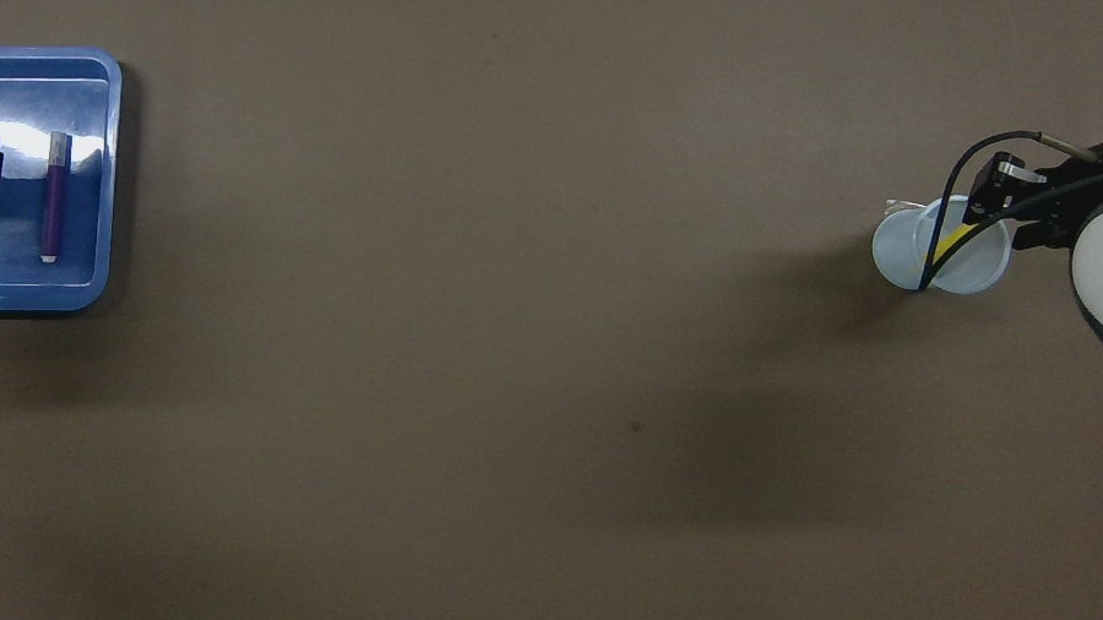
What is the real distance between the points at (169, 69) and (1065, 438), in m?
1.002
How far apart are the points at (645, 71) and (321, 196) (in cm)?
37.0
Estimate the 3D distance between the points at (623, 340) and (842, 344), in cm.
22.5
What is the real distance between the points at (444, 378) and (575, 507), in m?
0.183
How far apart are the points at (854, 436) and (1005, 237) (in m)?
0.244
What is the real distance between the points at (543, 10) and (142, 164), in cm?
45.6
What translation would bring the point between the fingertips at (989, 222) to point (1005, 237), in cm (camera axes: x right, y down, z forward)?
2.4, 1.4, 1.5
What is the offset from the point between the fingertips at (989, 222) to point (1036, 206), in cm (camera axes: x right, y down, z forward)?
-1.7, -1.6, -9.1
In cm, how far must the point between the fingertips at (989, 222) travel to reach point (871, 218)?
12.8
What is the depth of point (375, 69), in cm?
89.6
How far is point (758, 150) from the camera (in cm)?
89.4
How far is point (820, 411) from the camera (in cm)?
85.2
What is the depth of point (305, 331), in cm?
85.9
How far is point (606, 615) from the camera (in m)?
0.822
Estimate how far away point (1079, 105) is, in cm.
89.6
